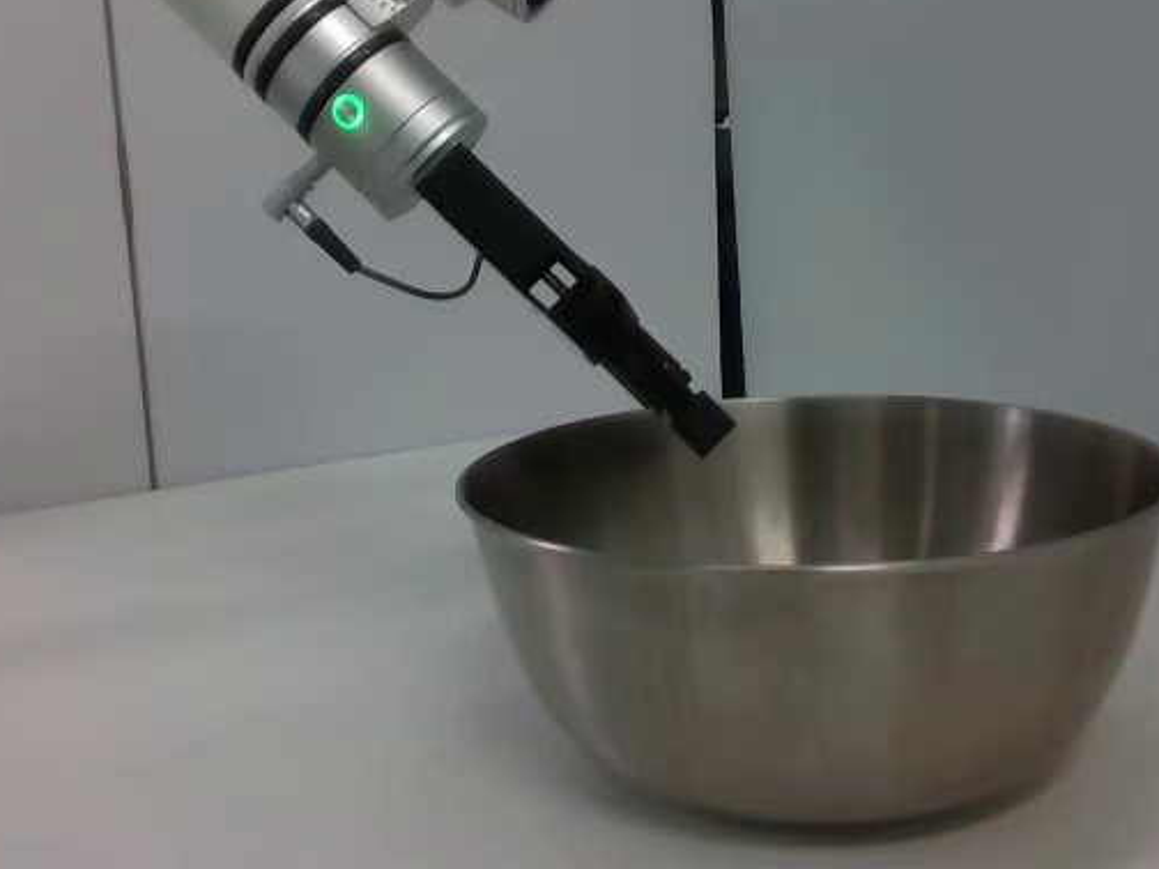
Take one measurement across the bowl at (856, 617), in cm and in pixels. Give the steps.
True size ≈ 17.8 cm
Edge pixels: (500, 610), (1139, 610)
Apparent size = 1139 − 500 = 639 px
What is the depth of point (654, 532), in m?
0.536
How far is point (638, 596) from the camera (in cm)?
35.9
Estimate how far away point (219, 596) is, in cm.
63.4
